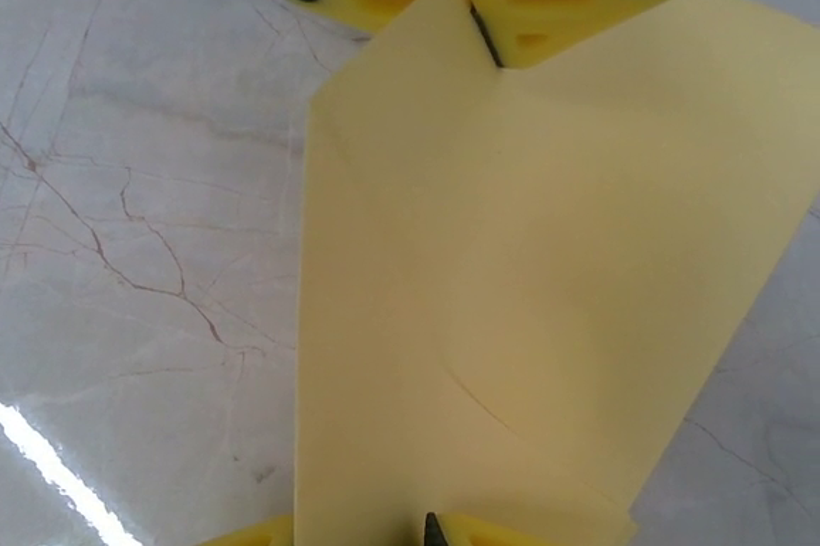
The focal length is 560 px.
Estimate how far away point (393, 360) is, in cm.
10.2
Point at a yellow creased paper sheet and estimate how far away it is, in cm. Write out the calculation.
Pixel: (541, 246)
Opposite edges: (301, 325), (729, 335)
Span in pixels = sqrt((729 - 301)**2 + (335 - 325)**2) = 428 px
Physical span ~ 8.3 cm
Distance from the camera = focal length * physical span / span in pixels = 560 * 8.3 / 428 = 10.9 cm
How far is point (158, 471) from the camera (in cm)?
10.3
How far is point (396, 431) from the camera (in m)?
0.100
